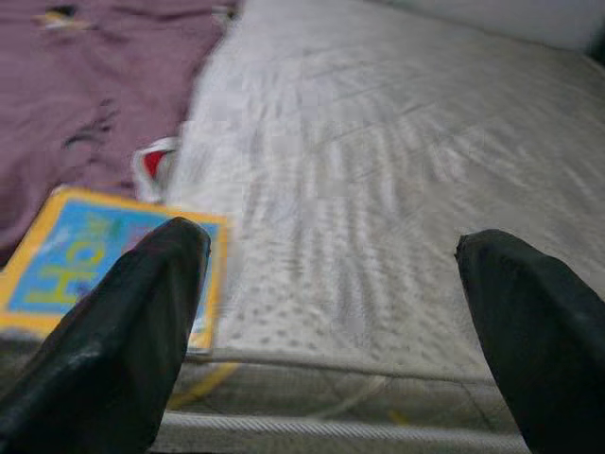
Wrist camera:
- Which one's nearer, point <258, 204> or point <459, 417>?
- point <459, 417>
- depth check: point <80, 115> vs point <564, 277>, which is farther
- point <80, 115>
- What's the camera's distance to point <451, 129>? Roughly is fine. Write numbers in words.
- seventy-six centimetres
- If I drew a straight line from point <459, 417> to point <247, 153>, how long would it be? Roughly is fine. Write numbers in words.
- forty-two centimetres
- What distance is there between point <496, 307> and point <451, 129>? Roughly is fine. Write numbers in words.
- seventy-five centimetres
- How much distance separates the camera from point <496, 307>? Roughly is fine. Write numbers in words.
- eight centimetres
- What's the range from the camera to point <247, 153>? Roughly is fine. Write numbers in words.
- fifty-five centimetres
